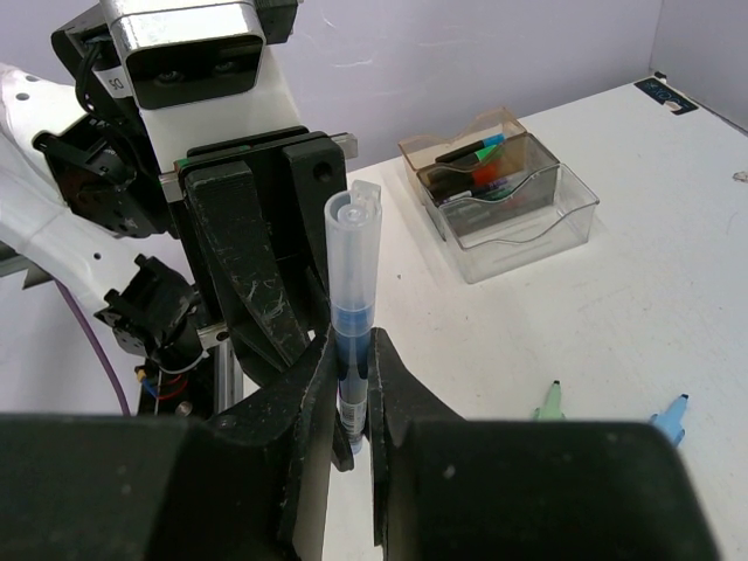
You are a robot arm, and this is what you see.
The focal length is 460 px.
- Should the end effector go left or right so it's aligned with the green marker seen at (554,394)?
- Right.
- Quick check: fingertips to the green marker seen at (554,394), along the approach axis, how far?
- 0.114m.
